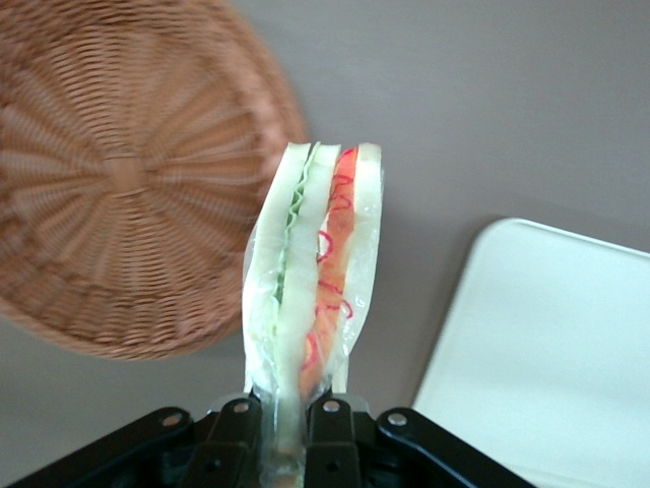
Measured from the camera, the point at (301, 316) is 5.1 in away.
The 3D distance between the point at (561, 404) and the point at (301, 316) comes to 14.6 in.
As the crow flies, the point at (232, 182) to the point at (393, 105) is 5.7 in.
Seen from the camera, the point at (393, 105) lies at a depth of 12.4 in.
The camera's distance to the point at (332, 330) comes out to 5.2 in.
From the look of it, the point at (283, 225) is 5.8 in from the camera.
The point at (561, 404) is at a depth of 15.1 in.
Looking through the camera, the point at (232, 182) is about 12.8 in away.
